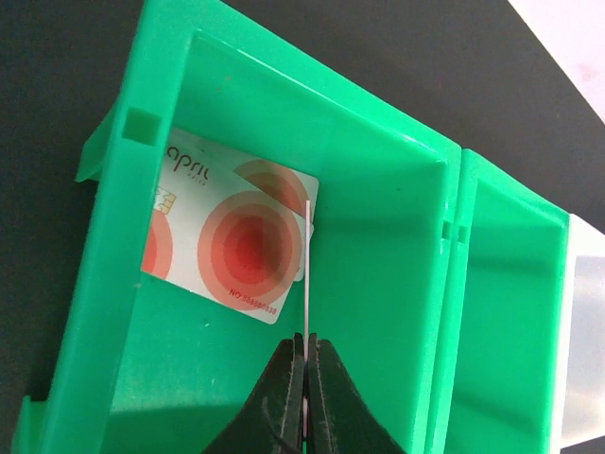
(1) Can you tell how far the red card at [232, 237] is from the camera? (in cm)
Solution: 16.4 centimetres
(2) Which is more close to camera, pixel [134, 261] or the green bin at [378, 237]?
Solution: Pixel [134, 261]
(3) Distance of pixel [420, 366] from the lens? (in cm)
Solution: 13.3 centimetres
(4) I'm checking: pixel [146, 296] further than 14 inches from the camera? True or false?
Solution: False
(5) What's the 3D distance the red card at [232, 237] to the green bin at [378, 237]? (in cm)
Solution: 6.4 centimetres
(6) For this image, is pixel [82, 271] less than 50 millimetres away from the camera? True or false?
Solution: False
